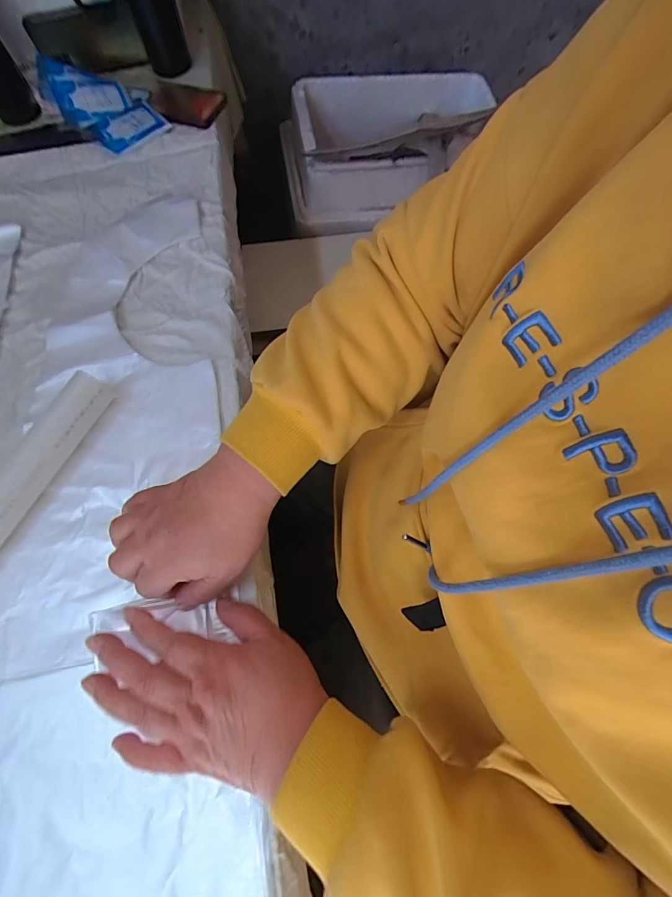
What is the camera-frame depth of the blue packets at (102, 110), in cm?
52.7
